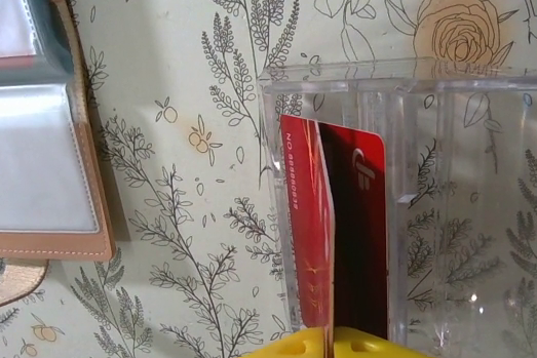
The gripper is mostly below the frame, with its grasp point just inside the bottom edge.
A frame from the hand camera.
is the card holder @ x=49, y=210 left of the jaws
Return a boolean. true
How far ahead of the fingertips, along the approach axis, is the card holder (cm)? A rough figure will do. 8
